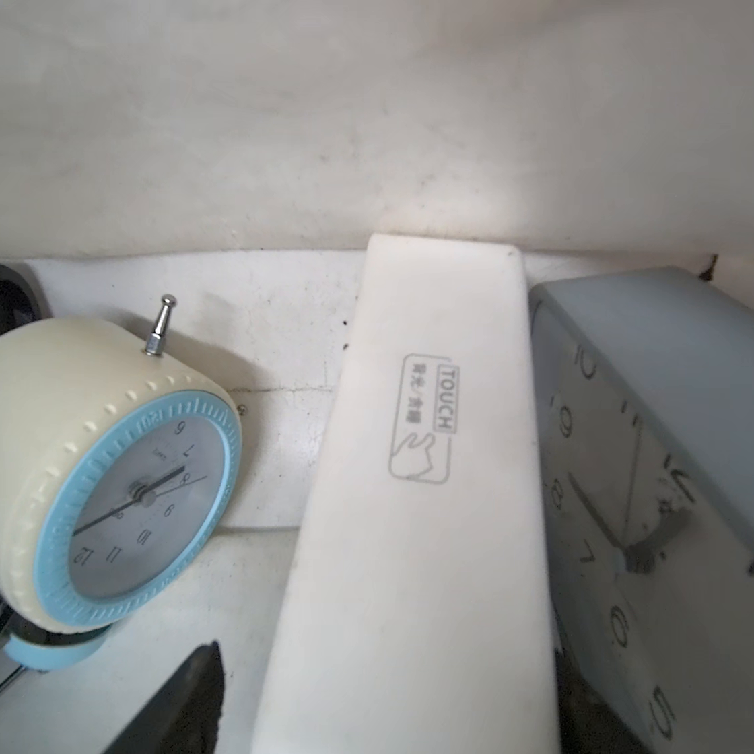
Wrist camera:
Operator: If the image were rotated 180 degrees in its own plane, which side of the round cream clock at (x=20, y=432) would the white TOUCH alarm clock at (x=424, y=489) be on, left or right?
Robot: left
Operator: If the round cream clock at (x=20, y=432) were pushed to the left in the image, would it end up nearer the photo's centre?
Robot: no
